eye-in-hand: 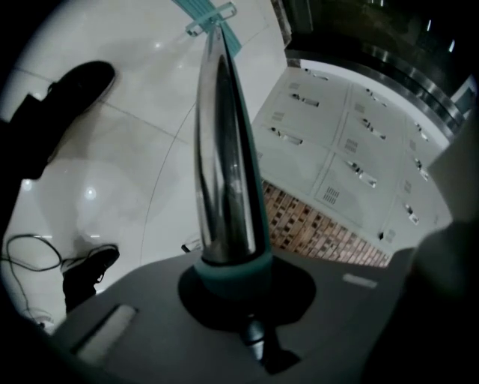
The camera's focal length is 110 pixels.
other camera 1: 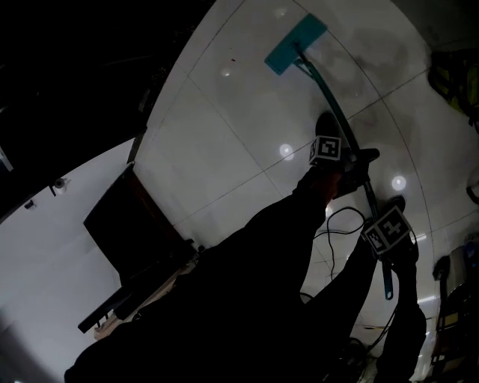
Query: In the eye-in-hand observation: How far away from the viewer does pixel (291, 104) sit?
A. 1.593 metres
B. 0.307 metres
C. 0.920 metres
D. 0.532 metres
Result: D. 0.532 metres
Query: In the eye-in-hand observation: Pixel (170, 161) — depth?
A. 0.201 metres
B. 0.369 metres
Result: B. 0.369 metres
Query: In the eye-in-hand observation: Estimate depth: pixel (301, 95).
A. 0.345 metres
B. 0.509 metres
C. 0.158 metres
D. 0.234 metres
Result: B. 0.509 metres
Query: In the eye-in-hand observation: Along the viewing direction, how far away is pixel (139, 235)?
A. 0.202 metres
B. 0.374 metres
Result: B. 0.374 metres
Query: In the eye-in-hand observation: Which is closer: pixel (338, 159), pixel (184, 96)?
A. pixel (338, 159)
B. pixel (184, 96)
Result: B. pixel (184, 96)
